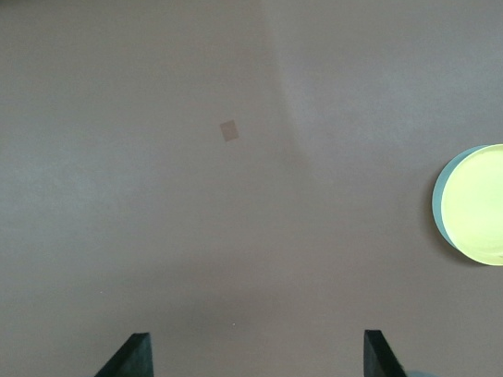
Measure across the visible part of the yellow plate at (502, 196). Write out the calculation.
Real span ≈ 18.8 cm
Opposite edges: (502, 144), (502, 264)
Span in the image = 264 − 144 = 120 px
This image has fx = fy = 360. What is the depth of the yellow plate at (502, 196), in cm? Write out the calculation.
Depth = focal length × real span ÷ span in the image = 360 × 18.8 ÷ 120 = 56.4 cm
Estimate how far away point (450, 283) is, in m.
0.582
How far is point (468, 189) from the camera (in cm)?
56.4
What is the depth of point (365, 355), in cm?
14.9
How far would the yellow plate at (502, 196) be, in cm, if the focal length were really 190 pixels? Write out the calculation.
Depth = focal length × real span ÷ span in the image = 190 × 18.8 ÷ 120 = 29.8 cm
